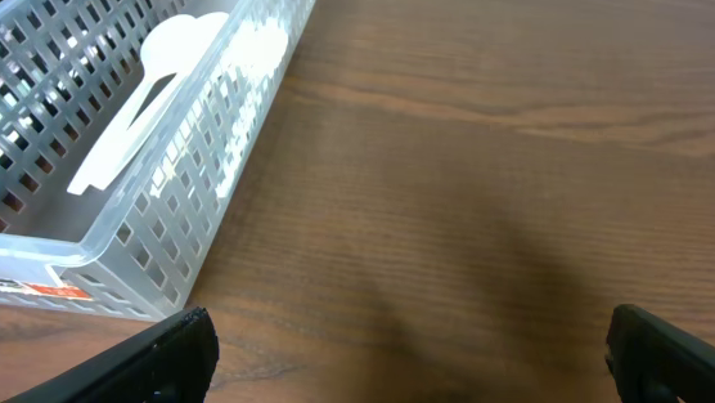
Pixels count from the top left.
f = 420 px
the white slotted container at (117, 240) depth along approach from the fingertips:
1.8 inches
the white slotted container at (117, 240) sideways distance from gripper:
3.7 inches left
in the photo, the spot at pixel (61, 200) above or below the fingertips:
above
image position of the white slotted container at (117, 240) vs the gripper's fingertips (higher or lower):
higher
